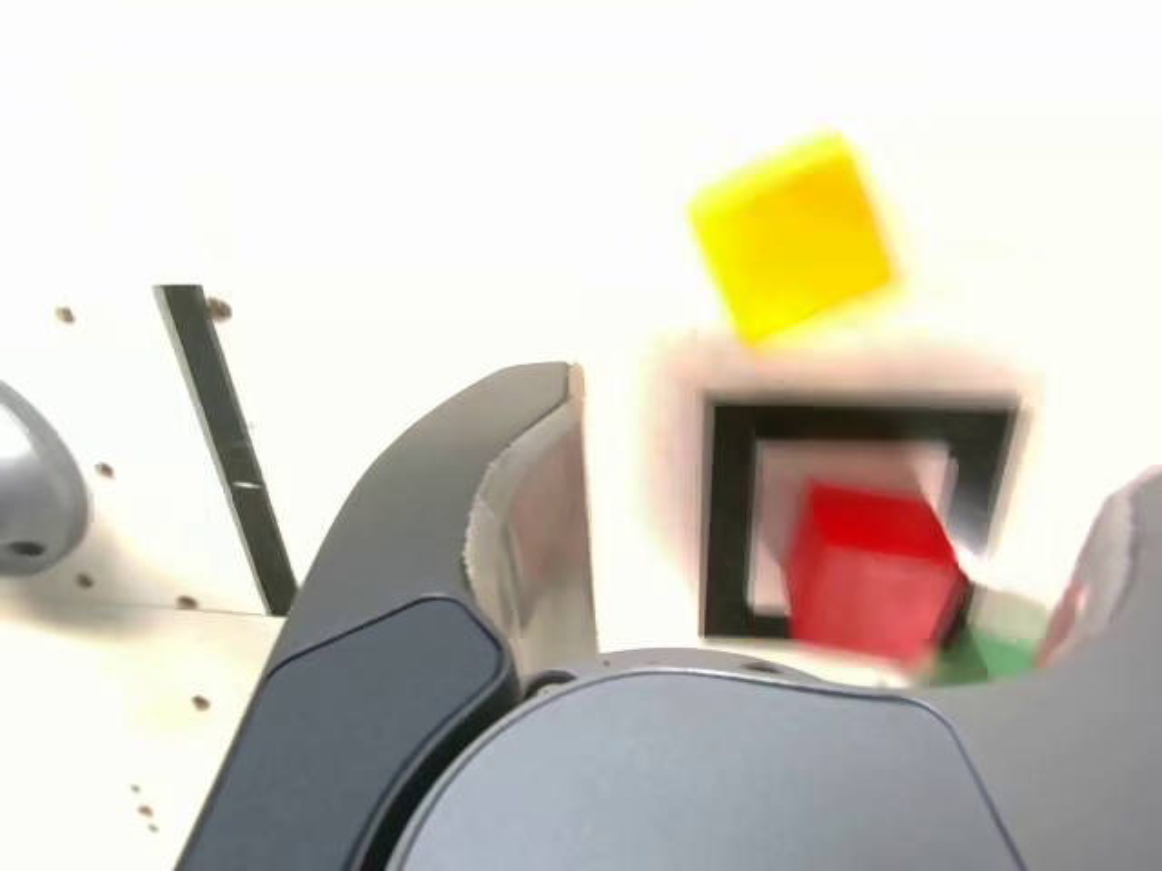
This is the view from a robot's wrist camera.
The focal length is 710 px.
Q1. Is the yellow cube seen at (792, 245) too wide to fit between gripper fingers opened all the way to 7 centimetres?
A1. Nope.

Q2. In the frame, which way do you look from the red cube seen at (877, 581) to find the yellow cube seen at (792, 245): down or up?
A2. up

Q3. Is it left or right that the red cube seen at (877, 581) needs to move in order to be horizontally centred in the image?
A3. left

